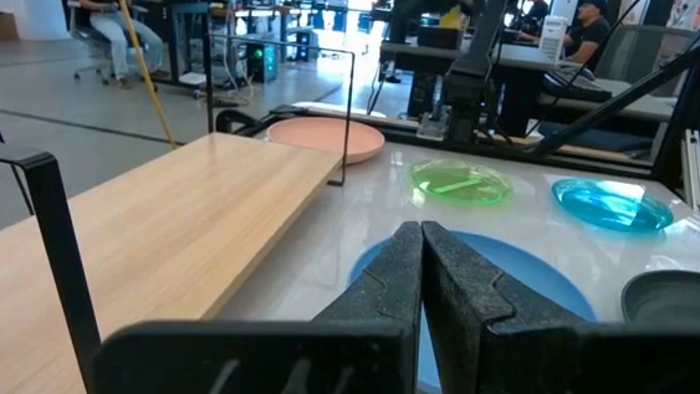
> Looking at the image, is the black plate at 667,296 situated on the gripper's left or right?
right
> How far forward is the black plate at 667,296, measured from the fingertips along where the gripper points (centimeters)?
21.5 centimeters
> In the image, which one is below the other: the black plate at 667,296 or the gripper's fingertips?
the black plate at 667,296
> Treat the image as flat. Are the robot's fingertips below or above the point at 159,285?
above
